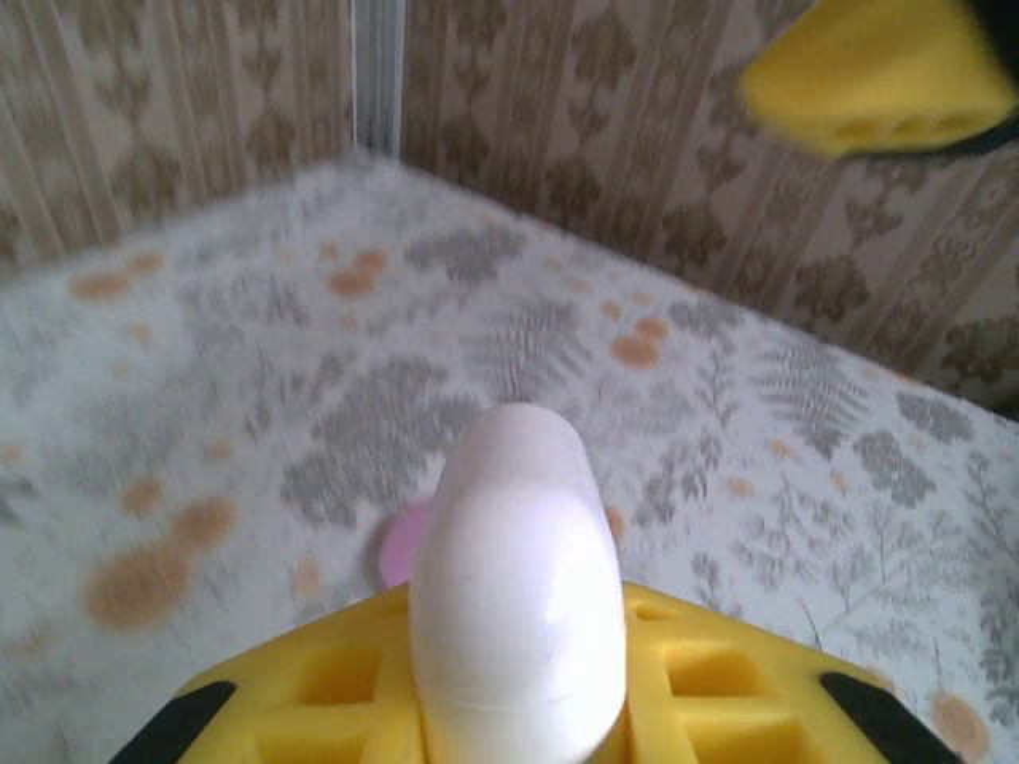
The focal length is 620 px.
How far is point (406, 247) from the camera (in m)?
0.564
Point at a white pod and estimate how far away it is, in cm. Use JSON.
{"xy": [518, 624], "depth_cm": 5.7}
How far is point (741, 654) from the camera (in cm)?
6.7
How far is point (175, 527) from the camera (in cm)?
32.2
